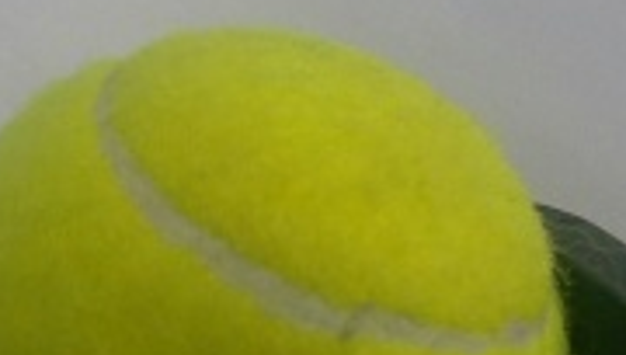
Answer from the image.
Prompt: Now find how far pixel [561, 15] is from the yellow-green tennis ball @ [241, 353].
Response: 5.0in

Prompt: Judge whether the yellow-green tennis ball @ [241, 353] lies more than 4in away from the camera.
Response: no

Prompt: Depth of pixel [380, 255] from the viewer?
Response: 2.7in

Prompt: Please tell me whether pixel [547, 95] or pixel [123, 140] is farther from the camera.
Response: pixel [547, 95]

Prompt: Out of pixel [29, 5] and pixel [116, 332], which one is the farther away?
Response: pixel [29, 5]

Prompt: distance camera pixel [561, 15]
Response: 6.6in

Prompt: Distance, pixel [116, 332] to pixel [380, 255]?
Response: 0.9in

